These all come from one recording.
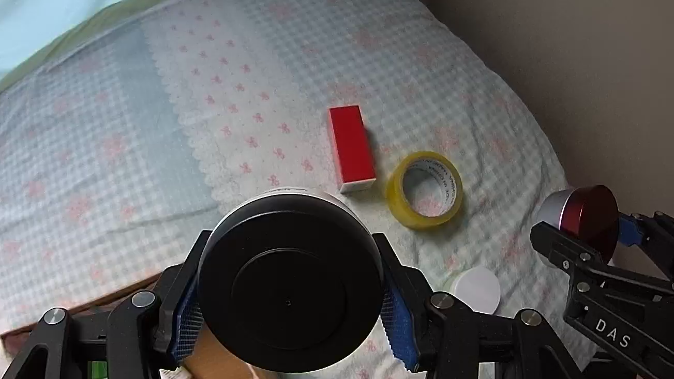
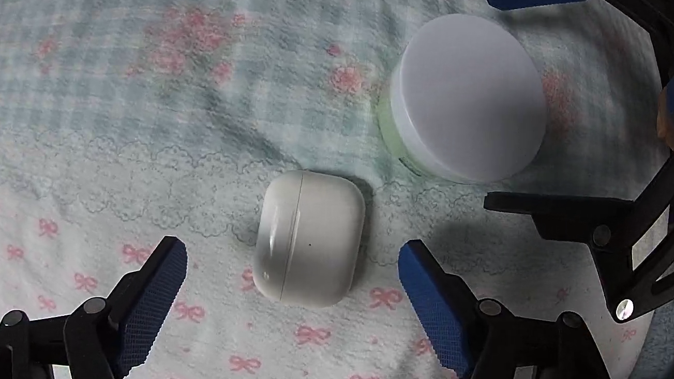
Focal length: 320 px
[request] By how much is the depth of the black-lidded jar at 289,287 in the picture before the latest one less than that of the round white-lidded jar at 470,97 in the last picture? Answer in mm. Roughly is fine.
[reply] 30
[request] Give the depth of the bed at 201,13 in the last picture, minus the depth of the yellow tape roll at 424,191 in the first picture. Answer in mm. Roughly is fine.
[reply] -255
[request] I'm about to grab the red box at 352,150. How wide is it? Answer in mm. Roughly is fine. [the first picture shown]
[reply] 48
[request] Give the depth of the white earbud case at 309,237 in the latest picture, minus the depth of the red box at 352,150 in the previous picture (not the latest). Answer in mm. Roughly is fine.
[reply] -257
